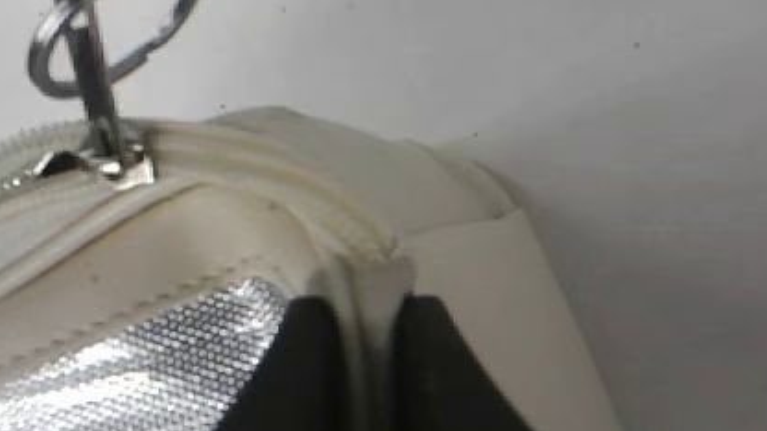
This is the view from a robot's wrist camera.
From the current fingertip position, the lid seen at (x=371, y=332) is reached by moving 0.0 centimeters right, 1.2 centimeters up and 0.8 centimeters back.
